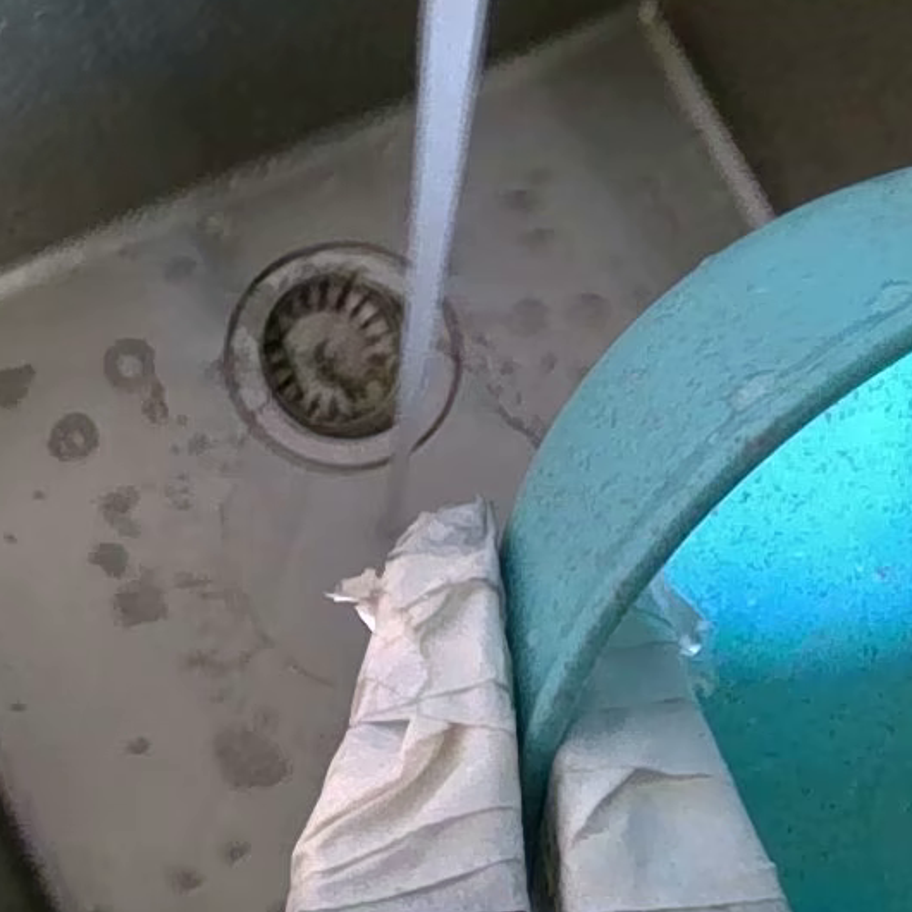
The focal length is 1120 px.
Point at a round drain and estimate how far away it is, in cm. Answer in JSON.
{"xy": [315, 327], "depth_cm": 55.7}
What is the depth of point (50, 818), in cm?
51.1
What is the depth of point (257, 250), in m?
0.556
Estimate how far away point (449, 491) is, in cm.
55.6
